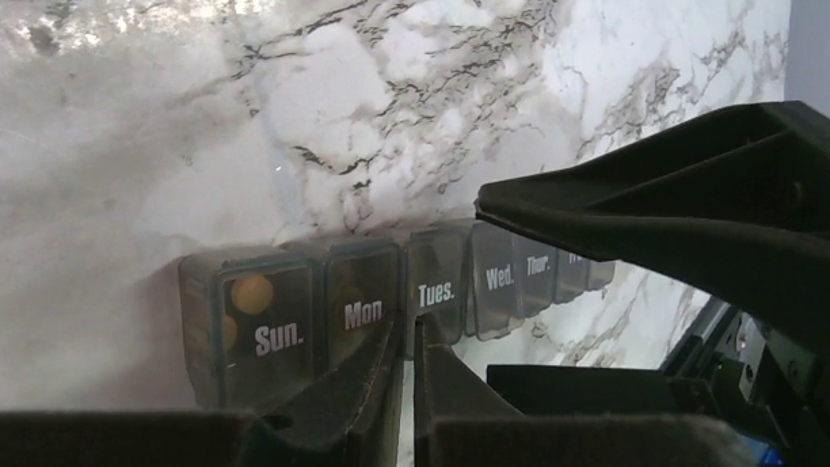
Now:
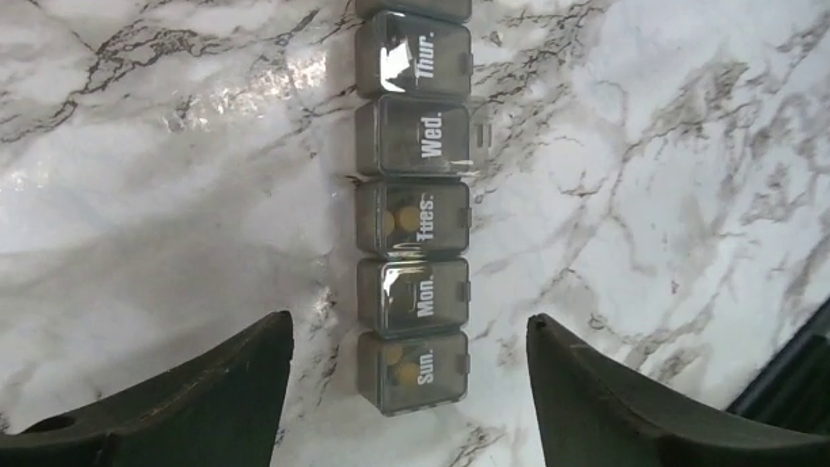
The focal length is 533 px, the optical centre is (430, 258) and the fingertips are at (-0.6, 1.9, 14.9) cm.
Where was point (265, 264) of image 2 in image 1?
[177, 258]
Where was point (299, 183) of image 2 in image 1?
[231, 151]
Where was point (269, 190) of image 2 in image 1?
[189, 156]
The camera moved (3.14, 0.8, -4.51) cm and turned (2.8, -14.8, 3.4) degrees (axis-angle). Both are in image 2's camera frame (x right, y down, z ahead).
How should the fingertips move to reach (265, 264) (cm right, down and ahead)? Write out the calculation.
Same point in image 1: (177, 258)
Lens distortion: small
Corrected for the turn = (177, 258) rotated by (-2.8, 14.8, -3.4) degrees = (331, 293)
Shift in x = 331 − 265 = 66 px
Pixels from centre = 331 − 430 = -99 px
Depth = (focal length × move right − pixels from centre × move ahead) / shift = (533 × 3.14 − (-99) × (-4.51)) / 66 = (1673.62 − 446.49) / 66 = 1227.13 / 66 = 18.6 cm
Right of the camera = (x − centre x) × depth / focal length = (265 − 430) × 18.6 / 533 = -5.8 cm
Down from the camera = (y − centre y) × depth / focal length = (264 − 258) × 18.6 / 533 = 0.2 cm
Offset = (right, down, depth) − fingertips = (-5.8, 0.2, 18.6) − (-0.6, 1.9, 14.9) = (-5.2, -1.7, 3.7) cm
Is that point where the fingertips would close? no
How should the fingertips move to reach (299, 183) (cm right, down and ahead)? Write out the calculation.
Same point in image 1: (231, 151)
Lens distortion: small
Corrected for the turn = (231, 151) rotated by (-2.8, 14.8, -3.4) degrees = (373, 191)
Shift in x = 373 − 299 = 74 px
Pixels from centre = 373 − 430 = -57 px
Depth = (focal length × move right − pixels from centre × move ahead) / shift = (533 × 3.14 − (-57) × (-4.51)) / 74 = (1673.62 − 257.07) / 74 = 1416.55 / 74 = 19.1 cm
Right of the camera = (x − centre x) × depth / focal length = (299 − 430) × 19.1 / 533 = -4.7 cm
Down from the camera = (y − centre y) × depth / focal length = (183 − 258) × 19.1 / 533 = -2.7 cm
Offset = (right, down, depth) − fingertips = (-4.7, -2.7, 19.1) − (-0.6, 1.9, 14.9) = (-4.1, -4.6, 4.2) cm
Is that point where the fingertips would close? no
